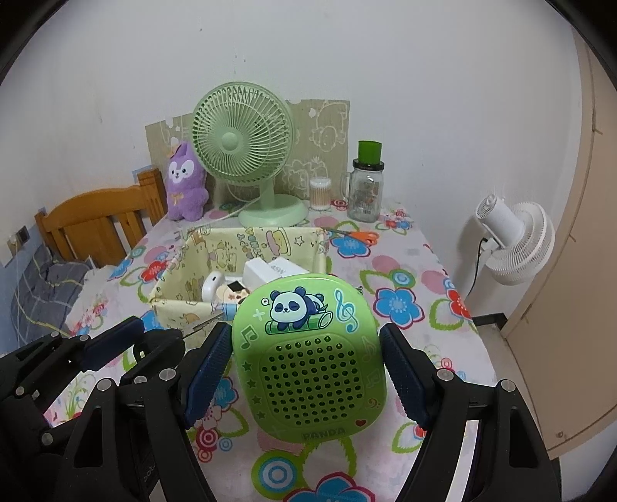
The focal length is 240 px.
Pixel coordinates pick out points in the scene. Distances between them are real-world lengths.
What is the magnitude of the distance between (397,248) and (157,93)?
0.76 meters

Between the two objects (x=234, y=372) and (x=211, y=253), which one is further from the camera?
(x=211, y=253)

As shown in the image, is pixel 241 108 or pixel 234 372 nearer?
pixel 234 372

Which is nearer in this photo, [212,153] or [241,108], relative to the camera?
[241,108]

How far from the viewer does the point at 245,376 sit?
0.10 metres

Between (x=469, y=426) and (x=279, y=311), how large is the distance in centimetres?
26.8

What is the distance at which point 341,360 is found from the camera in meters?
0.10

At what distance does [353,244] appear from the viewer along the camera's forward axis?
0.47m

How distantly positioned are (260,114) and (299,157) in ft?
0.87

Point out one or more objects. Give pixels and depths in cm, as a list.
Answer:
- green panda speaker [309,359]: 10.6 cm

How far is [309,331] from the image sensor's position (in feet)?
0.35

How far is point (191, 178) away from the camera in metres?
0.53

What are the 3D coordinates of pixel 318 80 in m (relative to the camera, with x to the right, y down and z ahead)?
(0.029, -0.457, 0.460)

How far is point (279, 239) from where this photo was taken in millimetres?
334

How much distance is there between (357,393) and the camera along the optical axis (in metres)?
0.10

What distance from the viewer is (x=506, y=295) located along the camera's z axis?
94.5 cm

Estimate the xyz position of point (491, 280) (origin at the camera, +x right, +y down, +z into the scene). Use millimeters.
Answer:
(877, 74, 878)

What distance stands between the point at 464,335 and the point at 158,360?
1.187 ft
